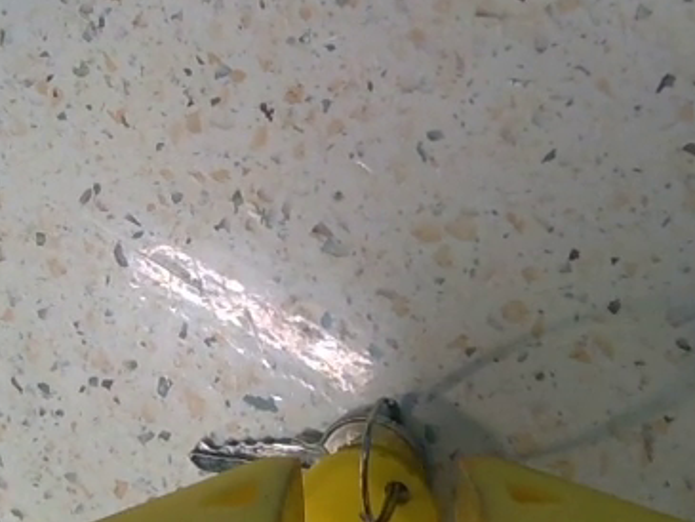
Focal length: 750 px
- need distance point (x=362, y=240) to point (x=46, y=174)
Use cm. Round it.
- About 6 cm
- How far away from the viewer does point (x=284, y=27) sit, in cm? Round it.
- About 11 cm
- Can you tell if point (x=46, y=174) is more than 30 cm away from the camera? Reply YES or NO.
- NO
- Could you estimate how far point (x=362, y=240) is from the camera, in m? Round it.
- About 0.11 m
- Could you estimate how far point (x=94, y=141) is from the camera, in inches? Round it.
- About 5 in
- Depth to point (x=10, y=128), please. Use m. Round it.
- About 0.13 m
